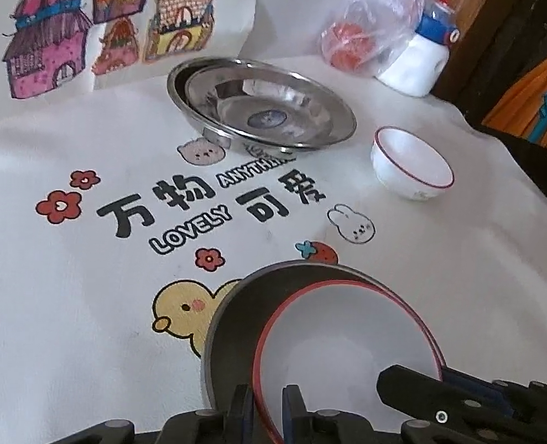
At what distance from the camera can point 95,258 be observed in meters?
0.233

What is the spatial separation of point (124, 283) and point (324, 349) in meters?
0.125

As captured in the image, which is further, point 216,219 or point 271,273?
point 216,219

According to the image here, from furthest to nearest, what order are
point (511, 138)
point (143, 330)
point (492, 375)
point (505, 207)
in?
point (511, 138)
point (505, 207)
point (492, 375)
point (143, 330)

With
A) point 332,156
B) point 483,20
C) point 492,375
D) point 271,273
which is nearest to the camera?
point 271,273

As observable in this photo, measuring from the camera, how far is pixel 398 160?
411 mm

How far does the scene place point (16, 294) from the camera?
0.199 metres

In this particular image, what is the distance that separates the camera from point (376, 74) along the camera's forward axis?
59.7cm

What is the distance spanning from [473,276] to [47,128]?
1.284 feet

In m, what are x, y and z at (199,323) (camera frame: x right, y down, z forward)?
(-0.042, 0.057, 0.227)

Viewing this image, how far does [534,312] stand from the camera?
1.126 ft

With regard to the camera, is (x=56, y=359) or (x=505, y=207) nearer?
(x=56, y=359)

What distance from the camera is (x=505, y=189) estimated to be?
20.03 inches

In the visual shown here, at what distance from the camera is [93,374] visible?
184 millimetres

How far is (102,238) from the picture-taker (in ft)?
0.806

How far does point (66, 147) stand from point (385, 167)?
0.271 m

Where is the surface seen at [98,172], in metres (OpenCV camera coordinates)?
(-0.127, -0.040, 0.285)

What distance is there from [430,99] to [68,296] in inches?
24.39

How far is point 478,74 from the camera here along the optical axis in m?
0.808

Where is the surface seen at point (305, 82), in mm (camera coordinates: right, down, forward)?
(34, -153, 429)

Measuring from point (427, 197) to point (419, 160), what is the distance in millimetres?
54

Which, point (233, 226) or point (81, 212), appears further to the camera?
point (233, 226)

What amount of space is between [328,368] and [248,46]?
0.432 metres
